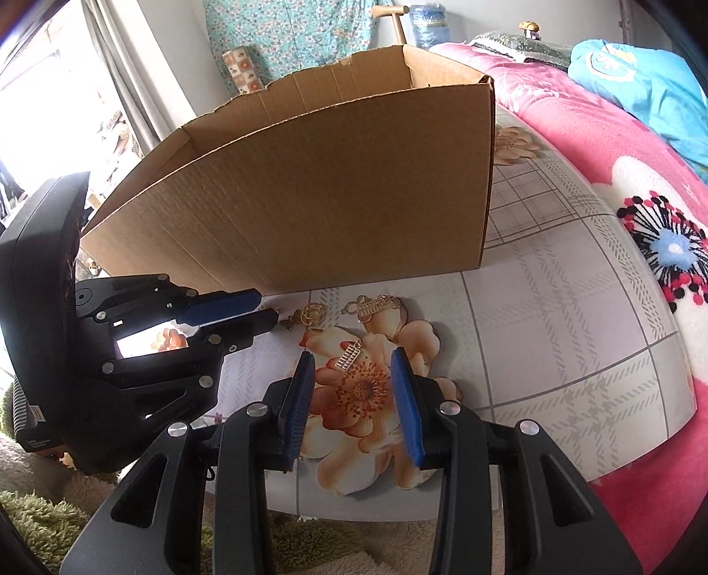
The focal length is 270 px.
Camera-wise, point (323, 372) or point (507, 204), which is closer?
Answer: point (323, 372)
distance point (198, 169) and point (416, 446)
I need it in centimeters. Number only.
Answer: 13.5
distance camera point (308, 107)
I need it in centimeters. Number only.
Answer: 25.6
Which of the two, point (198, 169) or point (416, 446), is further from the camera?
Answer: point (198, 169)
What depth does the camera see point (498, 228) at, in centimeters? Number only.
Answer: 16.5
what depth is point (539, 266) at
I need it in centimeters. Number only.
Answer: 13.7
